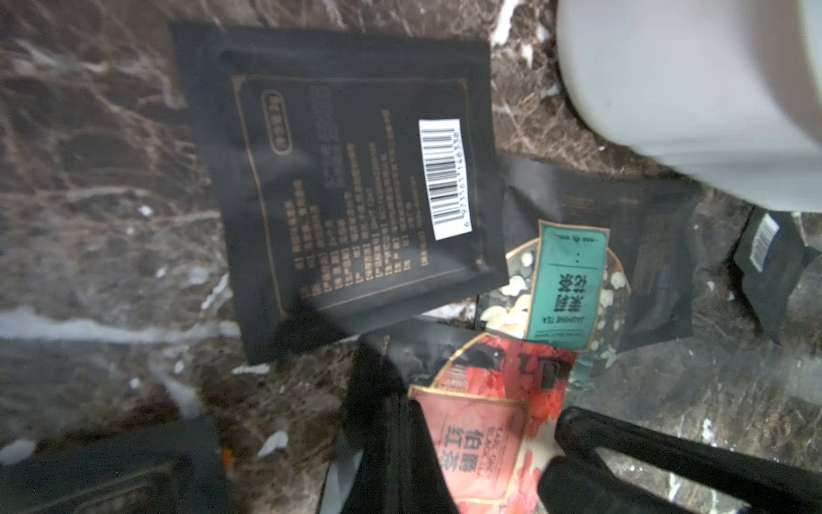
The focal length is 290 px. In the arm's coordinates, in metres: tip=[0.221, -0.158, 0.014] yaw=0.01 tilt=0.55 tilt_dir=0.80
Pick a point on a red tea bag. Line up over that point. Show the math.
Red tea bag: pixel (485, 427)
Spot straight below the gripper: (402, 410)
Gap right in the image ~ 0.028 m
Gap up in the image ~ -0.008 m
Image right, in the arm's axes = (cos(yaw), sin(yaw)) = (cos(0.01), sin(0.01)) = (1.000, 0.010)
Image up, in the arm's axes = (-sin(yaw), cos(yaw)) = (-0.010, 1.000)
Move = gap right * image right + gap up * image up = 0.028 * (1.000, 0.010) + (-0.008) * (-0.010, 1.000) = (0.028, -0.008) m
New position = tip + move = (0.221, -0.158) + (0.028, -0.008) = (0.249, -0.166) m
Distance to move = sqrt(0.028**2 + (-0.008)**2) = 0.029 m
Lined up to begin with (within 0.02 m)? 0.029 >= 0.02, so no
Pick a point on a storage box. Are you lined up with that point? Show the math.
Storage box: pixel (690, 89)
Spot straight below the gripper: (402, 410)
Gap right in the image ~ 0.069 m
Gap up in the image ~ 0.092 m
Image right, in the arm's axes = (cos(yaw), sin(yaw)) = (cos(0.01), sin(0.01)) = (1.000, 0.010)
Image up, in the arm's axes = (-sin(yaw), cos(yaw)) = (-0.010, 1.000)
Move = gap right * image right + gap up * image up = 0.069 * (1.000, 0.010) + 0.092 * (-0.010, 1.000) = (0.068, 0.093) m
New position = tip + move = (0.221, -0.158) + (0.068, 0.093) = (0.289, -0.065) m
Distance to move = sqrt(0.068**2 + 0.093**2) = 0.115 m
Lined up (within 0.02 m)? 0.115 >= 0.02, so no
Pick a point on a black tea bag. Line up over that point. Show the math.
Black tea bag: pixel (347, 178)
Spot straight below the gripper: (402, 410)
Gap right in the image ~ -0.017 m
Gap up in the image ~ 0.070 m
Image right, in the arm's axes = (cos(yaw), sin(yaw)) = (cos(0.01), sin(0.01)) = (1.000, 0.010)
Image up, in the arm's axes = (-sin(yaw), cos(yaw)) = (-0.010, 1.000)
Move = gap right * image right + gap up * image up = -0.017 * (1.000, 0.010) + 0.070 * (-0.010, 1.000) = (-0.018, 0.070) m
New position = tip + move = (0.221, -0.158) + (-0.018, 0.070) = (0.203, -0.088) m
Distance to move = sqrt((-0.018)**2 + 0.070**2) = 0.072 m
Lined up to begin with (within 0.02 m)? 0.072 >= 0.02, so no
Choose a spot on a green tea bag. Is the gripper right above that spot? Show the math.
Green tea bag: pixel (565, 284)
Spot straight below the gripper: (402, 410)
Gap right in the image ~ 0.068 m
Gap up in the image ~ 0.035 m
Image right, in the arm's axes = (cos(yaw), sin(yaw)) = (cos(0.01), sin(0.01)) = (1.000, 0.010)
Image up, in the arm's axes = (-sin(yaw), cos(yaw)) = (-0.010, 1.000)
Move = gap right * image right + gap up * image up = 0.068 * (1.000, 0.010) + 0.035 * (-0.010, 1.000) = (0.068, 0.036) m
New position = tip + move = (0.221, -0.158) + (0.068, 0.036) = (0.289, -0.122) m
Distance to move = sqrt(0.068**2 + 0.036**2) = 0.077 m
Lined up (within 0.02 m)? 0.077 >= 0.02, so no
